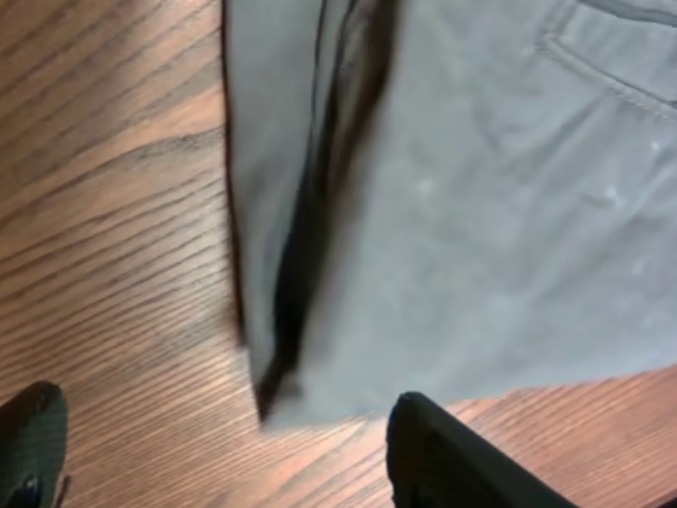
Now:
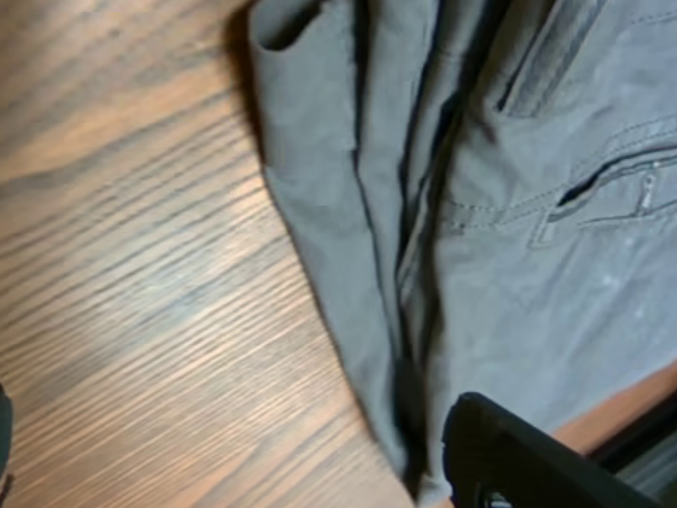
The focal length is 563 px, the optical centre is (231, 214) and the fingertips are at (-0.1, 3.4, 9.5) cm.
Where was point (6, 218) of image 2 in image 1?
[149, 178]
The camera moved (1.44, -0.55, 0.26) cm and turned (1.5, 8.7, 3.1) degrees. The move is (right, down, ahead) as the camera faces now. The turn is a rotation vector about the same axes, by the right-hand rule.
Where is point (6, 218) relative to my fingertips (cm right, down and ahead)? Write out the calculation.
Match in image 1: (149, 178)
Lens distortion: small
Corrected for the turn = (149, 178) rotated by (-1.5, -8.7, -3.1) degrees = (58, 199)
Shift in x = 58 - 6 = 52 px
Pixels from centre = 58 - 231 = -173 px
Depth = (focal length * move right - pixels from centre * move ahead) / shift = (563 * 1.44 - (-173) * 0.26) / 52 = (810.72 - (-44.98)) / 52 = 855.7 / 52 = 16.5 cm
Right of the camera = (x - centre x) * depth / focal length = (6 - 231) * 16.5 / 563 = -6.6 cm
Down from the camera = (y - centre y) * depth / focal length = (218 - 214) * 16.5 / 563 = 0.1 cm
Offset = (right, down, depth) - fingertips = (-6.6, 0.1, 16.5) - (-0.1, 3.4, 9.5) = (-6.5, -3.3, 7.0) cm
Would closing now pinch that exact spot? no
